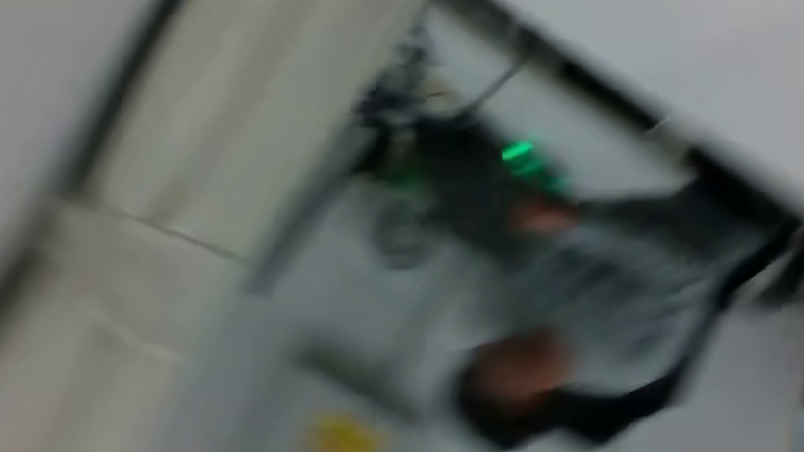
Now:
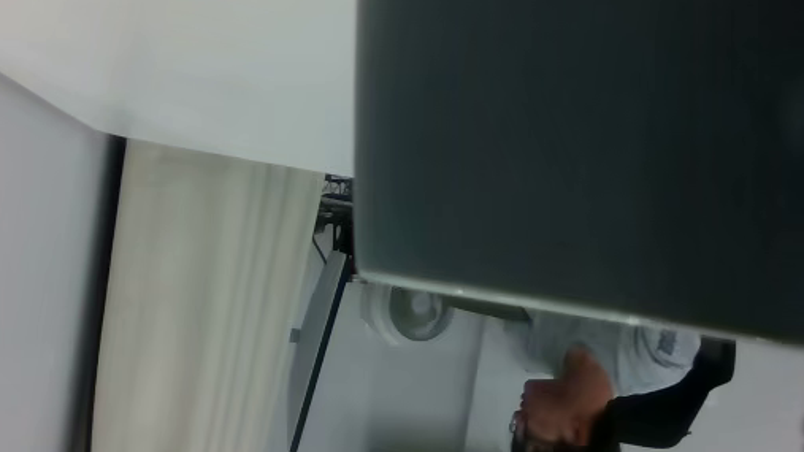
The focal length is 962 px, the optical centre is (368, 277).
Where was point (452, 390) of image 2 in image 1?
[396, 328]
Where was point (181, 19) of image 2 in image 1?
out of view
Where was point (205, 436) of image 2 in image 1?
[229, 178]
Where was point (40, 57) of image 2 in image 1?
out of view
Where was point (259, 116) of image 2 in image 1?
out of view
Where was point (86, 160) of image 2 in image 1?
out of view
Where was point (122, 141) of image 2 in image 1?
out of view
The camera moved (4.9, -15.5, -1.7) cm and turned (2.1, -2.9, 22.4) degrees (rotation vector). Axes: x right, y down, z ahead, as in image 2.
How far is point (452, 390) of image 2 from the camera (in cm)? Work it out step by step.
In image 1: (396, 328)
Lens distortion: small
With the camera's turn undone = (396, 328) rotated by (-2.1, 2.9, -22.4) degrees = (468, 339)
Disparity in y = 339 - 390 = -51 px
Pixels from centre = 339 - 277 = 62 px
Depth = (focal length × move down - pixels from centre × move ahead) / disparity = (962 × (-15.5) - 62 × (-1.7)) / (-51) = (-14911 - (-105.4)) / (-51) = -14805.6 / (-51) = 290.3 cm
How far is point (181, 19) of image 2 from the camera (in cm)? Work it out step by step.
In image 1: out of view, so can't triangulate
Estimated depth ≈ 37.5 cm
